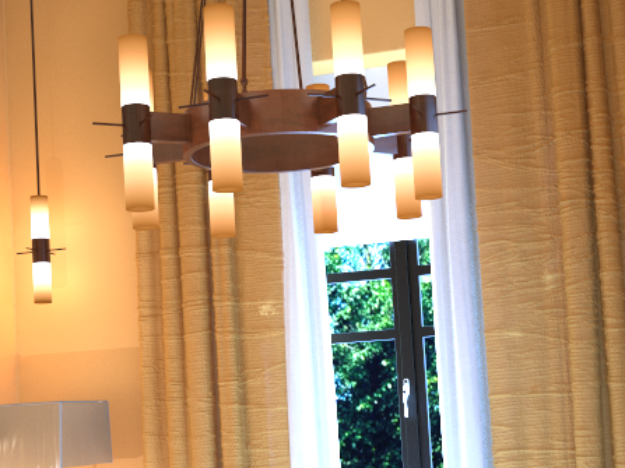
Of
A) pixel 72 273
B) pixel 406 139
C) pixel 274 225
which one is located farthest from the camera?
pixel 72 273

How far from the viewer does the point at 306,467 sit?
222 inches

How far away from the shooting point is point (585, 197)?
211 inches

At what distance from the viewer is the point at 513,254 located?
549cm

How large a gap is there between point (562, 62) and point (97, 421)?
2.68 meters

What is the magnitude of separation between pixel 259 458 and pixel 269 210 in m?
1.17

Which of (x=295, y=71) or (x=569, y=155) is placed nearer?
(x=569, y=155)

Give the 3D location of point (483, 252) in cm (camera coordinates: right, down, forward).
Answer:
(76, 8, 553)

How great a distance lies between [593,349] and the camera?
17.3ft

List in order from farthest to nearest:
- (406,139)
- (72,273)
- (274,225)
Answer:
(72,273) > (274,225) > (406,139)

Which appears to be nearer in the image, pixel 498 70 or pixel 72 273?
pixel 498 70

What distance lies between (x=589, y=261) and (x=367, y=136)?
2.08 m

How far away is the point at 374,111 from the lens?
3.92m

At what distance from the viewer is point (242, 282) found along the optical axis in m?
5.86

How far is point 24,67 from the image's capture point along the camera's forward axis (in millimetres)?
6537

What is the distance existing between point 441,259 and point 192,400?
134 cm

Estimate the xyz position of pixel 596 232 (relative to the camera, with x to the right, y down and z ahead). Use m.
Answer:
(1.23, 0.00, 5.37)

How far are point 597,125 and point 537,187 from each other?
38cm

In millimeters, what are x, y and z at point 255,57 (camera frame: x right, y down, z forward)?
(-272, -836, 5971)

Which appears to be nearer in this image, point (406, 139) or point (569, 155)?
point (406, 139)

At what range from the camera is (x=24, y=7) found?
658cm

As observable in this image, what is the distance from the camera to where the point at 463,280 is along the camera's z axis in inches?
218

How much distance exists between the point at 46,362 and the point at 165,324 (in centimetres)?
80
